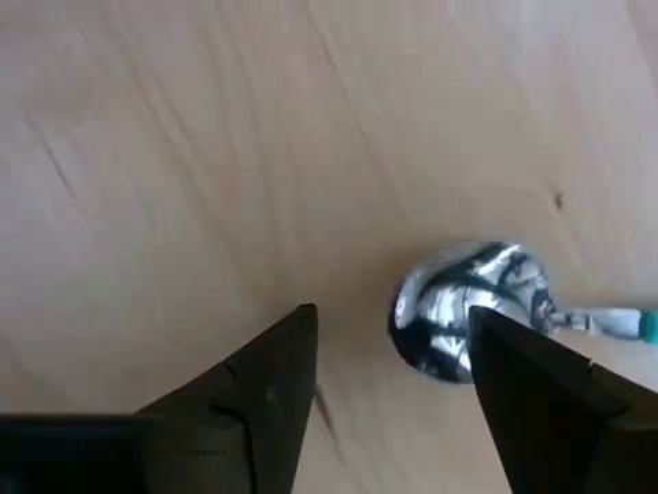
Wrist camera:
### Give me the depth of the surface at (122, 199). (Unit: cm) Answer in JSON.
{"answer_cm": 9.4}

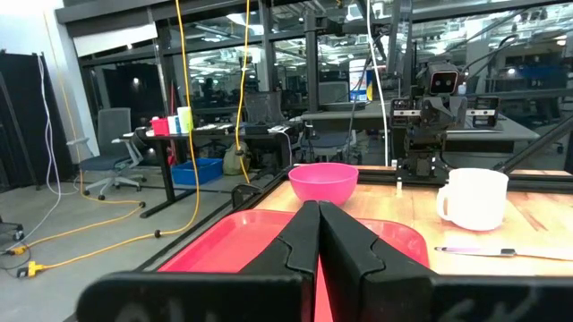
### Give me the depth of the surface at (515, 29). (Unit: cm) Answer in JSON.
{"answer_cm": 293.0}

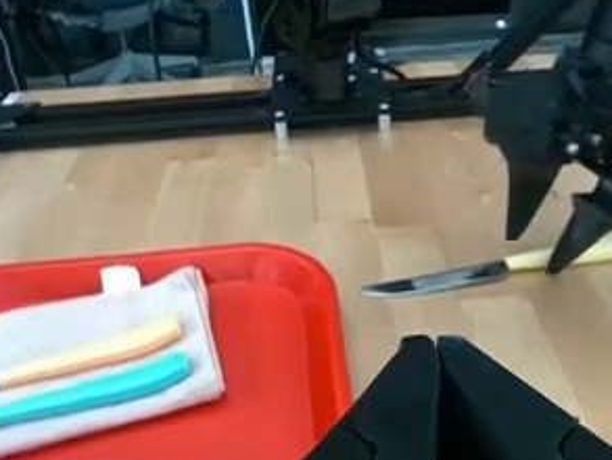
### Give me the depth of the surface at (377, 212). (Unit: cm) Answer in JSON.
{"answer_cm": 56.1}

